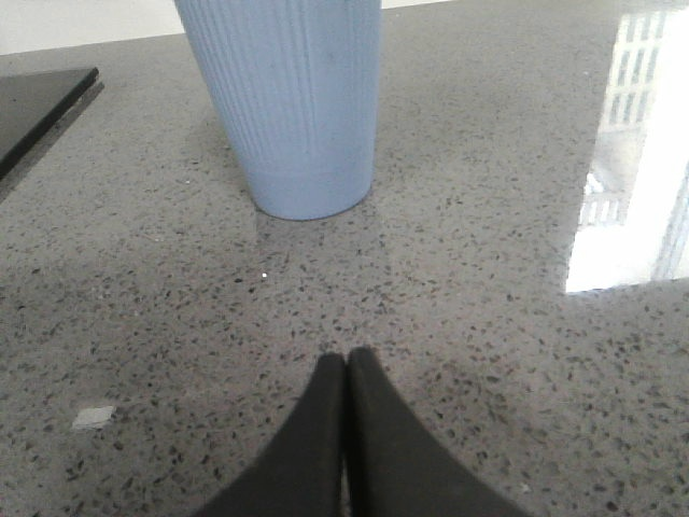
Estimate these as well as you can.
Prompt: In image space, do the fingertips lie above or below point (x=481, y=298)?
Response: The fingertips appear below point (x=481, y=298) in the image.

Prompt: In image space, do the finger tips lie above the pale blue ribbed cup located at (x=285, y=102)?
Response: No.

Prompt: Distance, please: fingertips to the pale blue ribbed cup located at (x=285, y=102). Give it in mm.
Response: The gap from the gripper tips to the pale blue ribbed cup located at (x=285, y=102) is around 112 mm.

